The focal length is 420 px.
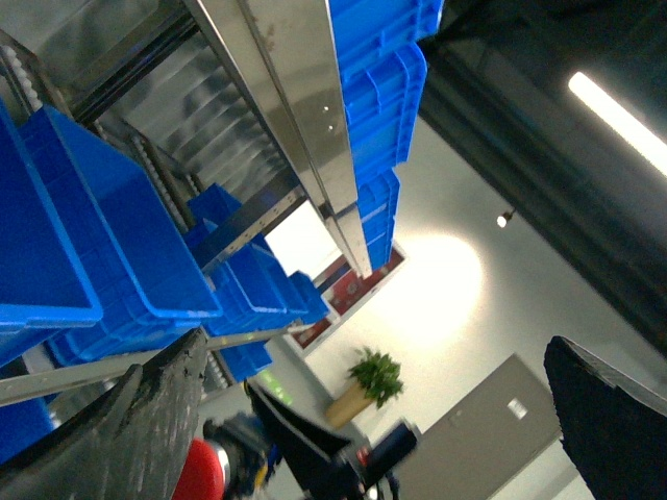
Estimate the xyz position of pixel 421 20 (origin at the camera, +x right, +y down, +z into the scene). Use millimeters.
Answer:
(111, -293, 515)

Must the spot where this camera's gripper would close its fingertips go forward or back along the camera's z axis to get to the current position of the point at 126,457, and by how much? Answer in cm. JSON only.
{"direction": "back", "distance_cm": 3.4}

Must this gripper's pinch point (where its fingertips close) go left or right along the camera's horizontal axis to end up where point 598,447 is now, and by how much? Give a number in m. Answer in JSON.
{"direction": "right", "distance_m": 0.045}

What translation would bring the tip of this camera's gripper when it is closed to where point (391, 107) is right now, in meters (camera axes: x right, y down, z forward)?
(0.089, -0.267, 0.592)

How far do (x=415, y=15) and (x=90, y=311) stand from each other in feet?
1.79

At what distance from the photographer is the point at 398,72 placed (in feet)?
2.04

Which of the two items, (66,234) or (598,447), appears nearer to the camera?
(598,447)

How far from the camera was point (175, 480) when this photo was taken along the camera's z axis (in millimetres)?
87

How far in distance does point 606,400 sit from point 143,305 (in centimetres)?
63.5

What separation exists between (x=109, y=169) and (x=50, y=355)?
462 millimetres

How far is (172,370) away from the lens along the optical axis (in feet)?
0.27

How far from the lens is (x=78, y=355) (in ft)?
2.03

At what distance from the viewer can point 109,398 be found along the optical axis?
0.07 meters

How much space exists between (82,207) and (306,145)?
0.37 m

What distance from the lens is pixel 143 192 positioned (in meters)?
0.95

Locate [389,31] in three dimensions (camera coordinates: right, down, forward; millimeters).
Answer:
(69, -272, 505)

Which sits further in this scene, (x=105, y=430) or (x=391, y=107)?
(x=391, y=107)

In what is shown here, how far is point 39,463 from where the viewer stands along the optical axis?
6.0 centimetres

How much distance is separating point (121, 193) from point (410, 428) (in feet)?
2.97

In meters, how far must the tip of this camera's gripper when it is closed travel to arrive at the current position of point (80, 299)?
0.56

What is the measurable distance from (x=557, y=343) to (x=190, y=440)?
0.09 metres

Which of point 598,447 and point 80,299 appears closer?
point 598,447

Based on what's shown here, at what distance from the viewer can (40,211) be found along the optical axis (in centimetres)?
56.5

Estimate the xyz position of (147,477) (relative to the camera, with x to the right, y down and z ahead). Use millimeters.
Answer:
(-34, 41, 75)

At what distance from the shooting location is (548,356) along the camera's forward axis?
0.332ft
